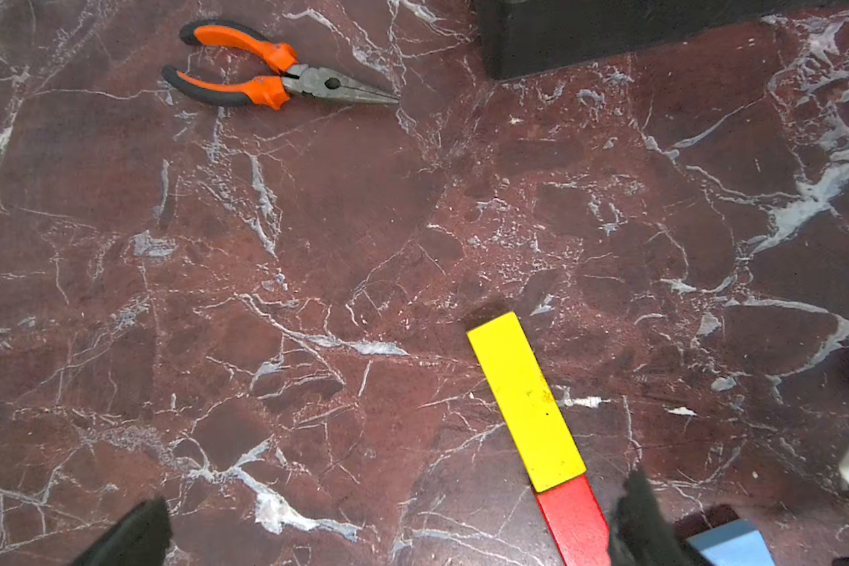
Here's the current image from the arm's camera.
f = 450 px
is the light-blue block at [734, 547] more right than the gripper fingers
Reply YES or NO. YES
The light-blue block at [734, 547] is how far from the camera? Tell me briefly. The light-blue block at [734, 547] is at a depth of 23.5 cm.
